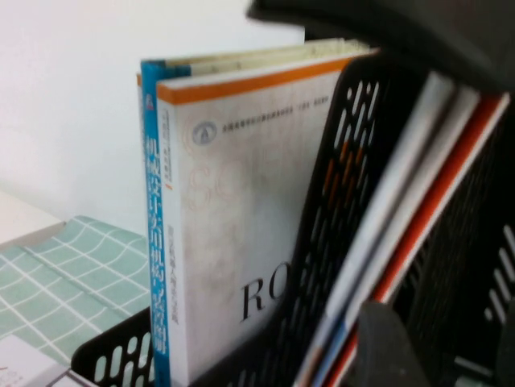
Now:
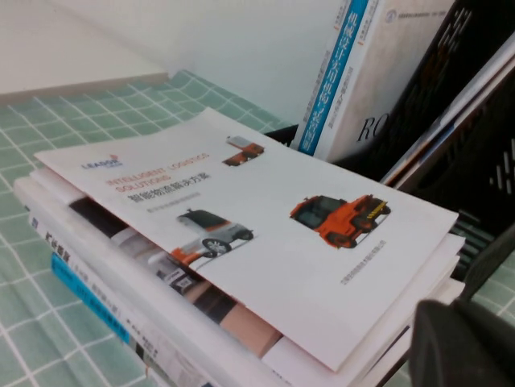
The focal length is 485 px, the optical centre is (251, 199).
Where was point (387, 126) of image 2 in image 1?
[291, 279]
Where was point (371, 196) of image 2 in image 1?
out of view
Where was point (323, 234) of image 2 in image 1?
out of view
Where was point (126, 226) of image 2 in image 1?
out of view
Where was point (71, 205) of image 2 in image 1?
out of view
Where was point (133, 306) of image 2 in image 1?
out of view
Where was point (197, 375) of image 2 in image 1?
out of view
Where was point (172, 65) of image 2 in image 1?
[68, 212]
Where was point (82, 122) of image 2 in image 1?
out of view
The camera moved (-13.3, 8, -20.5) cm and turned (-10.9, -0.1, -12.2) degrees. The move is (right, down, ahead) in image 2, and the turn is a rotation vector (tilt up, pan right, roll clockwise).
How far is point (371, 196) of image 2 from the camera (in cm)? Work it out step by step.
Same point in image 1: out of view, so can't triangulate
Depth by eye ≈ 41.7 cm
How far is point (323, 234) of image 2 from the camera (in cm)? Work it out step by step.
Same point in image 1: out of view, so can't triangulate
Depth by eye ≈ 36.4 cm
